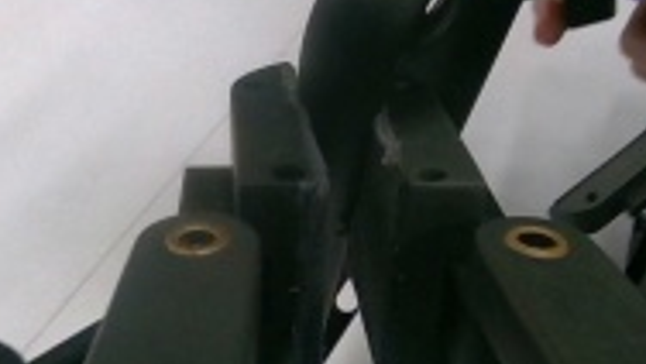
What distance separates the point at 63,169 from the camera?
30.7 centimeters or so.
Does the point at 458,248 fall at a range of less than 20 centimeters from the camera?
yes
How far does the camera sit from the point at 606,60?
Roughly 49.5 centimeters from the viewpoint.
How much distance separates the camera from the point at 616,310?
Maybe 7.1 centimeters.
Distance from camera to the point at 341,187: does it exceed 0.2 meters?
no
